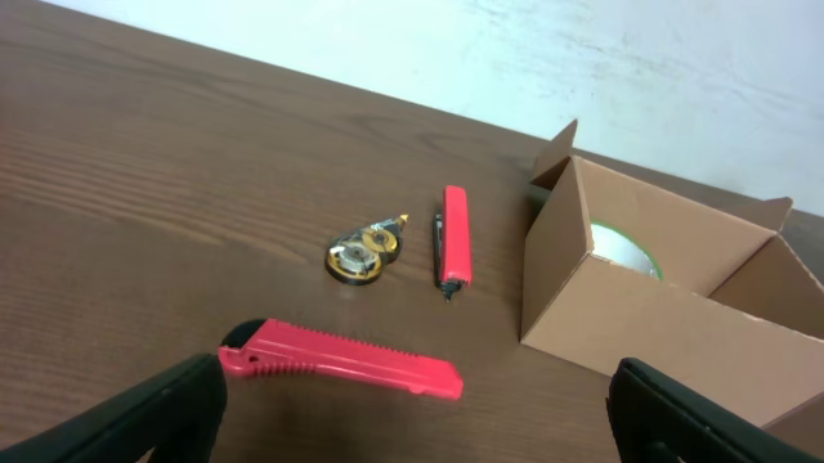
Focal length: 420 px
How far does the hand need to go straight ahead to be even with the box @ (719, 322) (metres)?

0.127 metres.

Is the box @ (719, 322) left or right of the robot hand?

Right.

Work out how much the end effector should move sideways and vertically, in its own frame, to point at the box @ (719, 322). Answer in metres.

0.180 metres to the right and 0.083 metres down.

